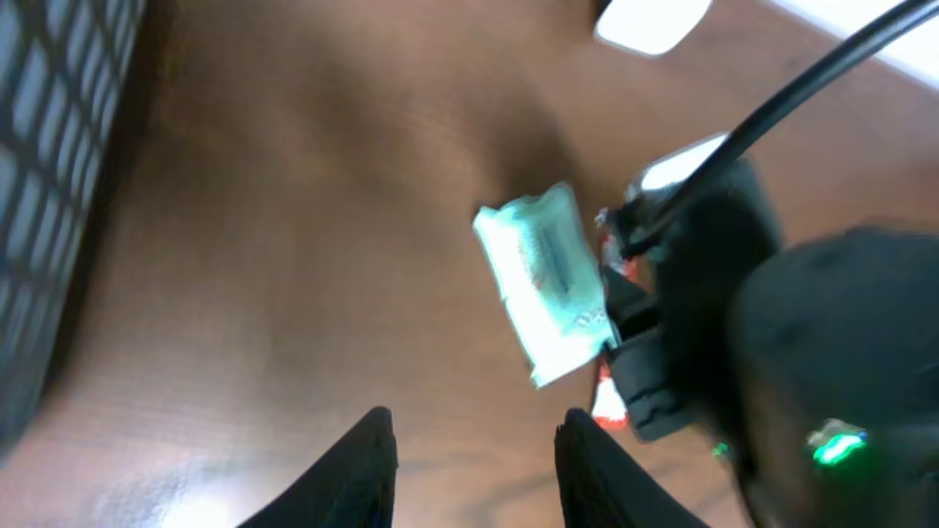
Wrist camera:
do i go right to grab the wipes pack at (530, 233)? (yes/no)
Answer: Yes.
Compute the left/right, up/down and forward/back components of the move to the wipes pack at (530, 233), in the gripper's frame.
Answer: Right 1.7 in / down 2.5 in / forward 10.2 in.
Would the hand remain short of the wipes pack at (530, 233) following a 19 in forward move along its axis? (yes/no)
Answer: No.
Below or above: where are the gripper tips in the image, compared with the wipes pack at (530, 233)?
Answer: Below.
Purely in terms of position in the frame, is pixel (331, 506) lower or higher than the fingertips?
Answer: Lower.
